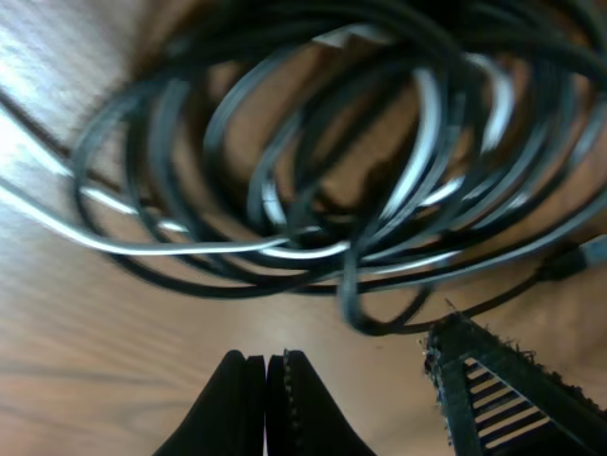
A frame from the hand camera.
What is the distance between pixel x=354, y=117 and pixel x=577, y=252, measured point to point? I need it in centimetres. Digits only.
15.9

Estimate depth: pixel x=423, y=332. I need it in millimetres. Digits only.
252

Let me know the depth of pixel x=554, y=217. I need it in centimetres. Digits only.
19.9

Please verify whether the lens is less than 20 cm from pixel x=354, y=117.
yes

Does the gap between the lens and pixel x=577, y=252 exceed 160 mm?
yes

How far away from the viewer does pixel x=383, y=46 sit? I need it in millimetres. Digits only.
113

